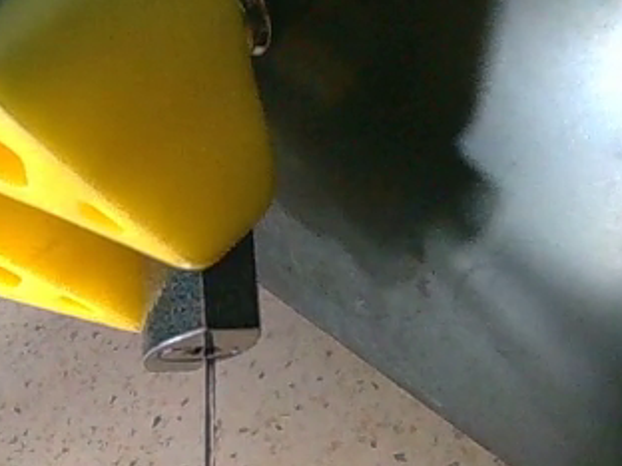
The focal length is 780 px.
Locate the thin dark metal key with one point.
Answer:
(210, 447)

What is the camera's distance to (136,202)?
0.080 metres

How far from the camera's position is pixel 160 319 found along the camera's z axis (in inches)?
3.94

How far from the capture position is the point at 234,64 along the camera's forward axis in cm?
8.5

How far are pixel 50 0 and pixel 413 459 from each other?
0.502 ft

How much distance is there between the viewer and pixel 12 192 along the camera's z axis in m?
0.085

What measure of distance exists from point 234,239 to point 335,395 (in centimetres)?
13.8

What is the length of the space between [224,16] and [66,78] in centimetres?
2.0

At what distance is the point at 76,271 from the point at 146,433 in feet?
0.506

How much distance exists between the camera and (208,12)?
8.2 centimetres

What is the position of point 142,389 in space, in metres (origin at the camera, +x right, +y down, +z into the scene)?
(-0.059, 0.054, 0.265)

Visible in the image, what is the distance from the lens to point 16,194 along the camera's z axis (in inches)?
3.35

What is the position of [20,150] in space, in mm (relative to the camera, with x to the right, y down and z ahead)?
(-29, -8, 76)

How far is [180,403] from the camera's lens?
0.250 metres

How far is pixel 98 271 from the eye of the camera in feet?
0.358
